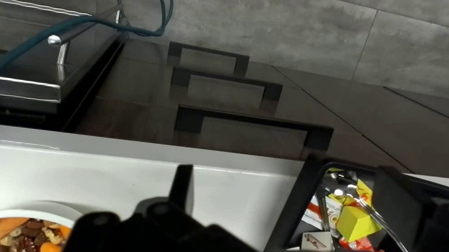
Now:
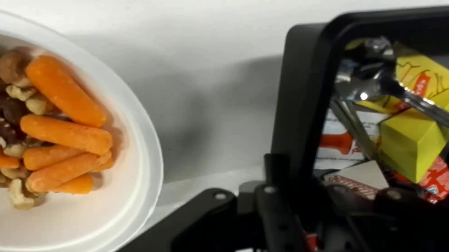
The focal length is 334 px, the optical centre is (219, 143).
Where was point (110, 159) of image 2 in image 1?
out of view
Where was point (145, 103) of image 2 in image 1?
hidden
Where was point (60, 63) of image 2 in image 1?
hidden
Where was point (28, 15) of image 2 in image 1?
[72, 193]
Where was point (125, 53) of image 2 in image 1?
hidden
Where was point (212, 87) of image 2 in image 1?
hidden
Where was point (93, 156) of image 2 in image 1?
out of view
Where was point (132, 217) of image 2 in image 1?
out of view
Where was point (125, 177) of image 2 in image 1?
out of view
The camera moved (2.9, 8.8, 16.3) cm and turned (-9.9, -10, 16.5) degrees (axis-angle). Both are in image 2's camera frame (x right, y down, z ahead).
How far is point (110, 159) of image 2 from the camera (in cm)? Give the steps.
Match in image 1: out of view, so can't triangulate
Depth by eye ≈ 21.3 cm
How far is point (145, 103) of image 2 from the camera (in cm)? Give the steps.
Match in image 1: hidden, so can't triangulate
Depth by eye ≈ 21.1 cm
